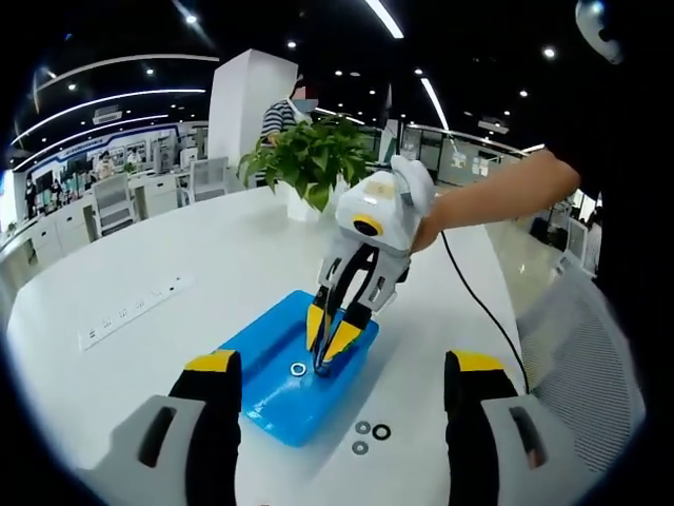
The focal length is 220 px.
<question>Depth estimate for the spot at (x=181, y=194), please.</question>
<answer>roughly 2.050 m</answer>
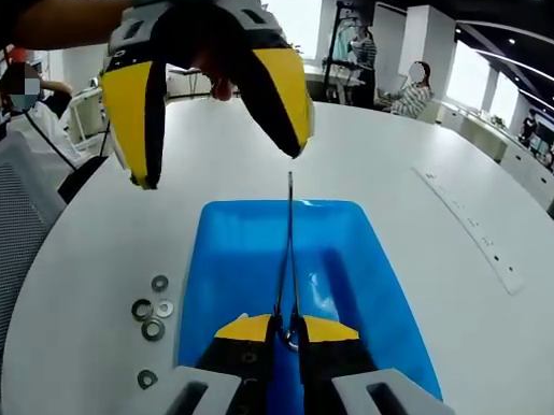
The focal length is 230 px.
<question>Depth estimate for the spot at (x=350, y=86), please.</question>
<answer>roughly 2.023 m</answer>
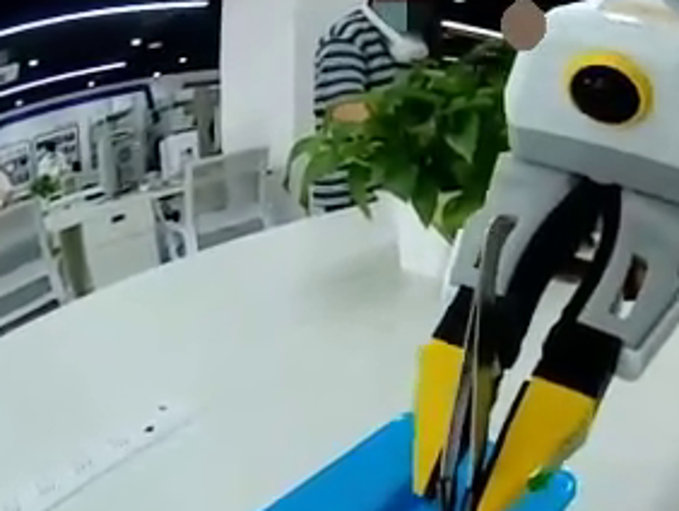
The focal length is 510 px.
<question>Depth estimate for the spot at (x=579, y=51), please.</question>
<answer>roughly 0.135 m</answer>
